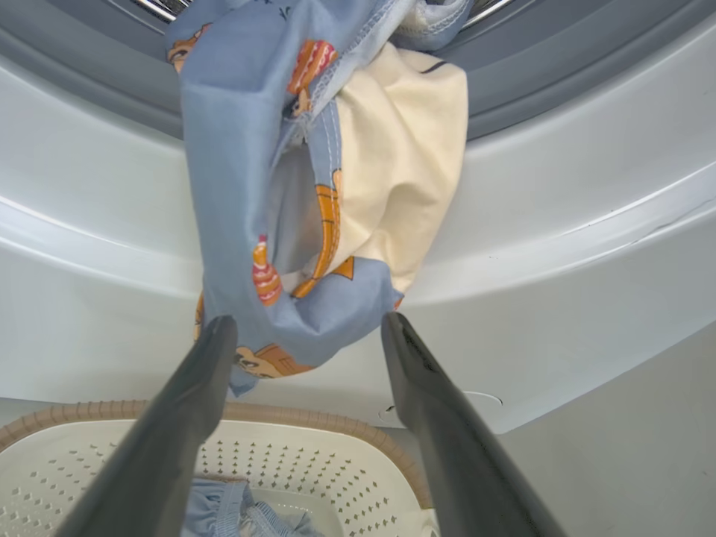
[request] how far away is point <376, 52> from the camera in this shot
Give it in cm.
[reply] Looks like 12.3cm.
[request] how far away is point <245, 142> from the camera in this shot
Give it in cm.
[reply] Looks like 9.5cm.
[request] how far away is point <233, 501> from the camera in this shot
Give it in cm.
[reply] Looks like 27.1cm.
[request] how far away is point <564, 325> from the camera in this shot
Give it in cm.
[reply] Looks like 22.8cm.
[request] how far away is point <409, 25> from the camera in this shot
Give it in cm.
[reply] Looks like 13.7cm.
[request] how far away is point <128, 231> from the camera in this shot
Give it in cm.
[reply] Looks like 16.1cm.
